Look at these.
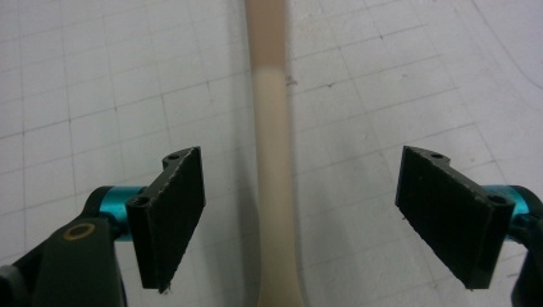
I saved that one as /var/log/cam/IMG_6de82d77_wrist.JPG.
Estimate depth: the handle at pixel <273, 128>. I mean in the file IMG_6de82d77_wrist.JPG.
130 mm

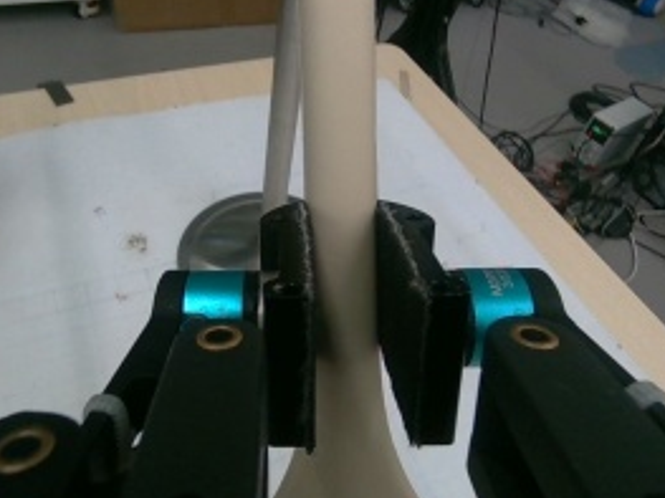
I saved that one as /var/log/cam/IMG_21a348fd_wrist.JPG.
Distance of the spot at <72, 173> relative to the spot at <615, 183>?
1575 mm

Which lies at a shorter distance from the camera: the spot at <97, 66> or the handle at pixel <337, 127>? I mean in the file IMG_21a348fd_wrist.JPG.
the handle at pixel <337, 127>

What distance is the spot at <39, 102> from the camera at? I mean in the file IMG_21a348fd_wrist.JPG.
575 mm

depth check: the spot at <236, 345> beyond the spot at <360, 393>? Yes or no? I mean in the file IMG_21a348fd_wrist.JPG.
no

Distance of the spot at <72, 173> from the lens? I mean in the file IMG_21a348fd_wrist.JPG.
492 mm

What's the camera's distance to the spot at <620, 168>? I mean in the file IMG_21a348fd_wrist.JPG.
1687 mm

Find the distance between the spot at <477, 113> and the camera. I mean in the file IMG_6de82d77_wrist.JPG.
134 mm

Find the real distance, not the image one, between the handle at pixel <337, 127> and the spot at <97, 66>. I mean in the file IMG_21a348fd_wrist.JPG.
1845 mm

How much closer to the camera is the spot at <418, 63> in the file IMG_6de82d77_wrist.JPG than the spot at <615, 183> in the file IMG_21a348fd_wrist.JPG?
1510 mm

